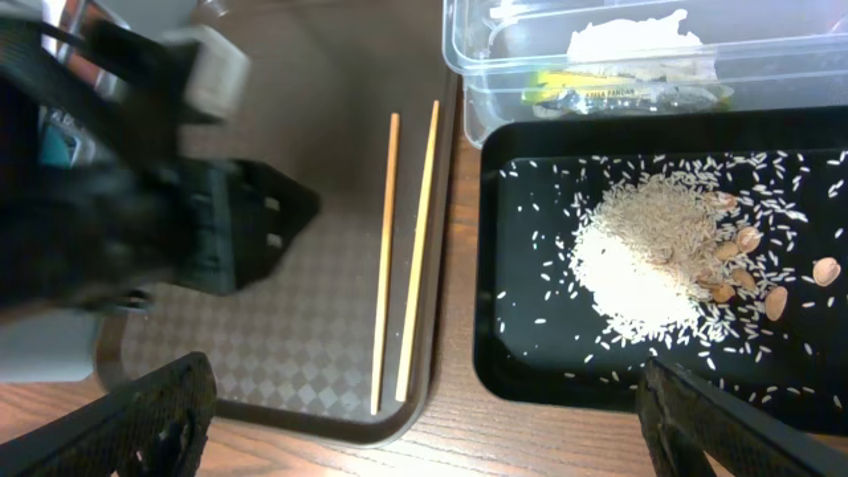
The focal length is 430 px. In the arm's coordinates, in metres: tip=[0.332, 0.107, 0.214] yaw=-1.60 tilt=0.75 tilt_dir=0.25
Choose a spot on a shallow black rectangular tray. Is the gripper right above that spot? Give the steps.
Shallow black rectangular tray: pixel (525, 355)
Spot straight below the gripper: (498, 375)
Error right in the picture ≈ 0.019 m
Error up in the picture ≈ 0.014 m
Picture right, in the arm's axes = (cos(yaw), sin(yaw)) = (cos(-1.60), sin(-1.60)) = (-0.029, -1.000)
Picture up, in the arm's axes = (-sin(yaw), cos(yaw)) = (1.000, -0.029)
Move = error right × picture right + error up × picture up = 0.019 × (-0.029, -1.000) + 0.014 × (1.000, -0.029) = (0.013, -0.019) m
Target = tip + move = (0.332, 0.107) + (0.013, -0.019) = (0.345, 0.088) m
Distance to move = √(0.013² + (-0.019)²) = 0.023 m
Lined up (within 0.02 m)? 0.023 ≥ 0.02, so no
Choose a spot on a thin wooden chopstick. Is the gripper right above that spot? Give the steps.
Thin wooden chopstick: pixel (404, 370)
Spot straight below the gripper: (498, 375)
Error right in the picture ≈ -0.067 m
Error up in the picture ≈ 0.003 m
Picture right, in the arm's axes = (cos(yaw), sin(yaw)) = (cos(-1.60), sin(-1.60)) = (-0.029, -1.000)
Picture up, in the arm's axes = (-sin(yaw), cos(yaw)) = (1.000, -0.029)
Move = error right × picture right + error up × picture up = -0.067 × (-0.029, -1.000) + 0.003 × (1.000, -0.029) = (0.005, 0.067) m
Target = tip + move = (0.332, 0.107) + (0.005, 0.067) = (0.337, 0.174) m
Distance to move = √(0.005² + 0.067²) = 0.067 m
Lined up (within 0.02 m)? 0.067 ≥ 0.02, so no
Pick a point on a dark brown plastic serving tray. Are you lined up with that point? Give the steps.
Dark brown plastic serving tray: pixel (346, 54)
Spot straight below the gripper: (498, 375)
Error right in the picture ≈ -0.127 m
Error up in the picture ≈ 0.283 m
Picture right, in the arm's axes = (cos(yaw), sin(yaw)) = (cos(-1.60), sin(-1.60)) = (-0.029, -1.000)
Picture up, in the arm's axes = (-sin(yaw), cos(yaw)) = (1.000, -0.029)
Move = error right × picture right + error up × picture up = -0.127 × (-0.029, -1.000) + 0.283 × (1.000, -0.029) = (0.287, 0.119) m
Target = tip + move = (0.332, 0.107) + (0.287, 0.119) = (0.619, 0.226) m
Distance to move = √(0.287² + 0.119²) = 0.311 m
Lined up (within 0.02 m)? 0.311 ≥ 0.02, so no
